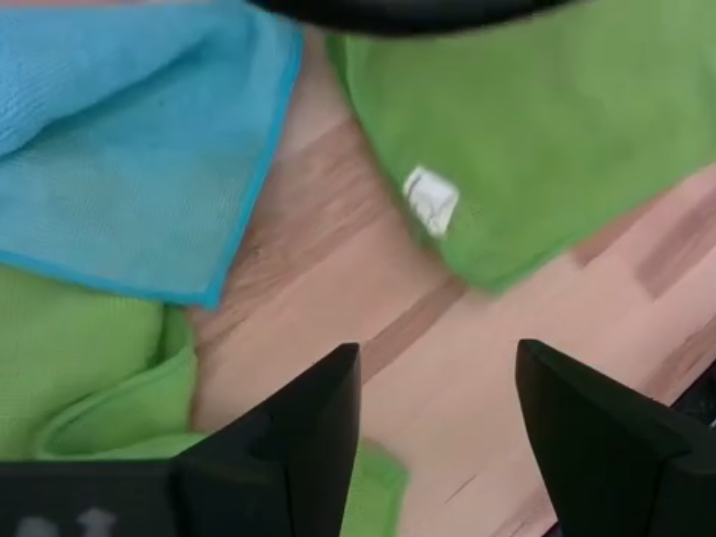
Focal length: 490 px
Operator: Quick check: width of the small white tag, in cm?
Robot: Around 2.6 cm.
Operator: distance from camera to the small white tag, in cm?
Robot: Around 23.7 cm.
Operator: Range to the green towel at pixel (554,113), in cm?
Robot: Around 25.7 cm.
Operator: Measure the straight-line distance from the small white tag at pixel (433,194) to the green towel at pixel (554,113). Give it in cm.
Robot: Around 8.3 cm.
